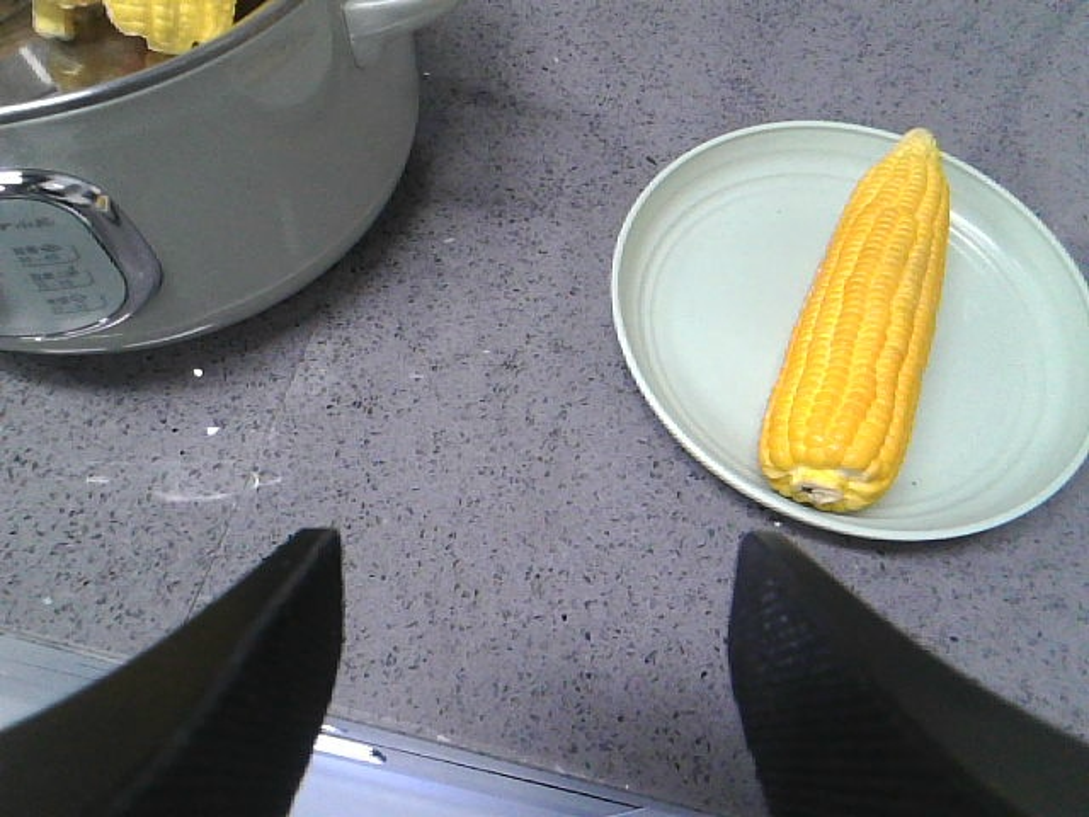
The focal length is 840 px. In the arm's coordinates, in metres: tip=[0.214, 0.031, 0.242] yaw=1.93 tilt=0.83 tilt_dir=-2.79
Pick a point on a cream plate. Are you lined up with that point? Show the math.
Cream plate: pixel (720, 247)
Spot straight below the gripper: (523, 711)
Error right in the image ≈ 0.082 m
Error up in the image ≈ 0.192 m
Image right, in the arm's axes = (cos(yaw), sin(yaw)) = (cos(1.93), sin(1.93)) = (-0.352, 0.936)
Image up, in the arm's axes = (-sin(yaw), cos(yaw)) = (-0.936, -0.352)
Move = error right × image right + error up × image up = 0.082 × (-0.352, 0.936) + 0.192 × (-0.936, -0.352) = (-0.209, 0.009) m
New position = tip + move = (0.214, 0.031) + (-0.209, 0.009) = (0.005, 0.040) m
Length of the move = √((-0.209)² + 0.009²) = 0.209 m
Lined up (within 0.02 m)? 0.209 ≥ 0.02, so no
